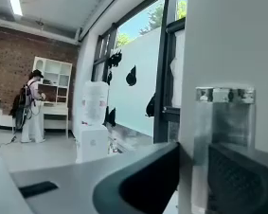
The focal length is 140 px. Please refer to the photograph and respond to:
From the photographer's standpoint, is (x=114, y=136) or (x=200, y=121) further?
(x=114, y=136)

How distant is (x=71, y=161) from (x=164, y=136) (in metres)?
1.979

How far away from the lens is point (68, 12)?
117.40 inches

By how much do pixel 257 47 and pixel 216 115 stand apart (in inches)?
2.45

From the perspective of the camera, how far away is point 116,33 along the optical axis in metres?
2.678

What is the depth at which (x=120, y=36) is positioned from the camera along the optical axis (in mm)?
2513

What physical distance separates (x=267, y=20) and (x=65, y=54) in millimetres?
4660

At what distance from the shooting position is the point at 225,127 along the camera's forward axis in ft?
0.299

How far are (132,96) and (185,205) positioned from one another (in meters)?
1.854

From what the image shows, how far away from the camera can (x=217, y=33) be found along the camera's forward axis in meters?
0.087

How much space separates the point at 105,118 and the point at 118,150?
729 mm

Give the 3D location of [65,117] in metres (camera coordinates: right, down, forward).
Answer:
(-1.860, 0.330, 4.101)

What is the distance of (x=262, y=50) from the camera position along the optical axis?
0.228 ft

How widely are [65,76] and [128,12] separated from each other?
2624 mm

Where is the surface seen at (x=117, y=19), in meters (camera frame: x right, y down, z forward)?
(-0.405, -1.601, 2.504)

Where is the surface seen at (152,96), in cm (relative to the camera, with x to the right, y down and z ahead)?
(19.6, -11.3, 155.0)

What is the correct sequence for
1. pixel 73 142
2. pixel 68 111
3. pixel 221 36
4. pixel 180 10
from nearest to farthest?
1. pixel 221 36
2. pixel 180 10
3. pixel 73 142
4. pixel 68 111

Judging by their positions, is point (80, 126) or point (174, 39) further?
point (80, 126)

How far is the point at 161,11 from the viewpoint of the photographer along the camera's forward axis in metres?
1.489

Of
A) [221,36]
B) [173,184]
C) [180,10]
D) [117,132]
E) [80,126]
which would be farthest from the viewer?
[117,132]

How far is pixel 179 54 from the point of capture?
1.198m

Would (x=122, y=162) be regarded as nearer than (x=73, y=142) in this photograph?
Yes

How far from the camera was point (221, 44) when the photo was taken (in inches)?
3.41
